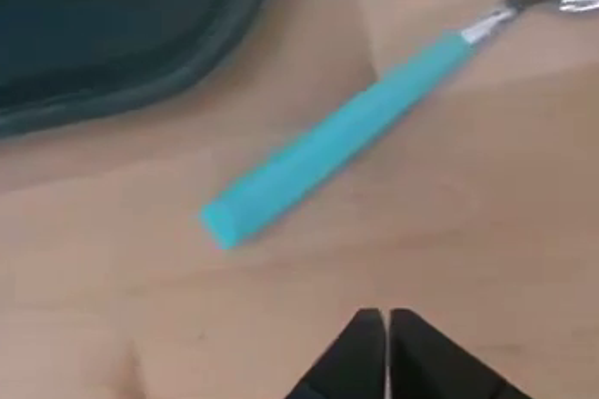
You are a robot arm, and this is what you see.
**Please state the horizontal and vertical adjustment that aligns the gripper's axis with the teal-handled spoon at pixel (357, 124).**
0.4 cm to the left and 2.3 cm up.

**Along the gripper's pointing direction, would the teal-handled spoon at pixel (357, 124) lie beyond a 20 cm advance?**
No.

